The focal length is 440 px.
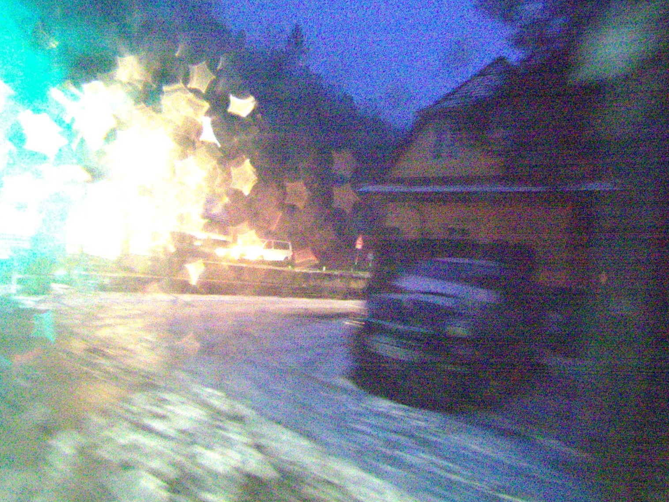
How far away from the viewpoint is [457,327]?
15.8ft

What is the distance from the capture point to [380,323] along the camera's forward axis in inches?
197

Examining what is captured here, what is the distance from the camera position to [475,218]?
12439 mm

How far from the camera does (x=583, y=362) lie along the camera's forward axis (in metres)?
8.16

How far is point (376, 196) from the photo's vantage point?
44.9ft

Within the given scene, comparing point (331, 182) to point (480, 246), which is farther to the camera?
point (331, 182)

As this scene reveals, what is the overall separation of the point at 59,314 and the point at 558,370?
8562 millimetres

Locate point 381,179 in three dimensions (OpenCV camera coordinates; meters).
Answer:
(1.51, -2.21, 14.25)

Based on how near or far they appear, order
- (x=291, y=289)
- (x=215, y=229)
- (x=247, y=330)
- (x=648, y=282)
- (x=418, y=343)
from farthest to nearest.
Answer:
(x=215, y=229) → (x=291, y=289) → (x=648, y=282) → (x=247, y=330) → (x=418, y=343)

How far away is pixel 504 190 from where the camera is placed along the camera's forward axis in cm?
1163

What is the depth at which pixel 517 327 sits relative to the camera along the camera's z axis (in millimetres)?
5390

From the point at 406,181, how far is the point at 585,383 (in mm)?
8337

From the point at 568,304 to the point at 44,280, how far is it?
10904mm

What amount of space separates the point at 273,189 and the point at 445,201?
143ft

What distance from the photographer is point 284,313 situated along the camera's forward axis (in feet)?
38.2

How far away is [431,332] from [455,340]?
293 millimetres

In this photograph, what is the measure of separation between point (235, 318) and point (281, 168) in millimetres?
44963

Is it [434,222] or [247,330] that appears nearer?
[247,330]

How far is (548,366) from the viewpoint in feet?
24.3

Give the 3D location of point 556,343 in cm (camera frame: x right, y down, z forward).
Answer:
(434, 175, 865)

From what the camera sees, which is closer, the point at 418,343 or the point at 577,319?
the point at 418,343

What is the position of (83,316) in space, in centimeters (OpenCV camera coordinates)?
(-453, 113, 770)

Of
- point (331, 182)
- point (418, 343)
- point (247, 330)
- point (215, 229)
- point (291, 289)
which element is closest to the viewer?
point (418, 343)
